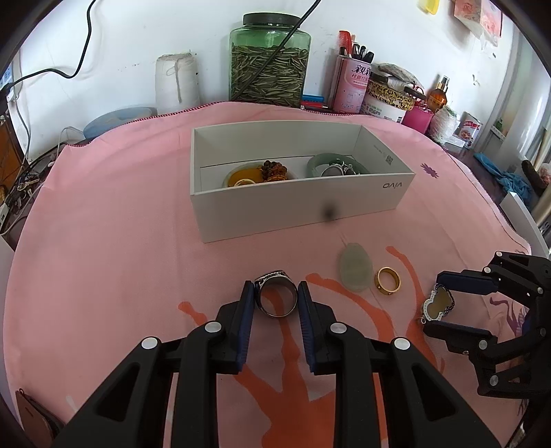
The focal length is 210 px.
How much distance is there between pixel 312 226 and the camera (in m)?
0.17

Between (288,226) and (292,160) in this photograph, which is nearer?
(288,226)

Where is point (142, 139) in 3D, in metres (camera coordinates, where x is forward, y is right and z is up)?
(0.211, -0.170, 0.120)

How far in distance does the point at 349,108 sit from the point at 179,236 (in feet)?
1.18

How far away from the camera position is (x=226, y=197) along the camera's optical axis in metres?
0.12

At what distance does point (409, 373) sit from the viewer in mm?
50

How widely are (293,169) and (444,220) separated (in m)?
0.19

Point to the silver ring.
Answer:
[276, 299]

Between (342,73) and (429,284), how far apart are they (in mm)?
352

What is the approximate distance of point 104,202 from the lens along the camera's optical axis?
0.16 m

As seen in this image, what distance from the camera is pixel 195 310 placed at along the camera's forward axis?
11.8cm

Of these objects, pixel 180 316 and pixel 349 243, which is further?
pixel 349 243

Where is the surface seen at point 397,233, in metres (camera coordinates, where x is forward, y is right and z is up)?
(0.172, 0.111, 0.001)

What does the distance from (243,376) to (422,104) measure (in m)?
0.54

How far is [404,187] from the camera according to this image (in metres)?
0.17

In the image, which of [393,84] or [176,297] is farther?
[393,84]

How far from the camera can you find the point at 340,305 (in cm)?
12.9

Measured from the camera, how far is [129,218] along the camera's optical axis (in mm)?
154
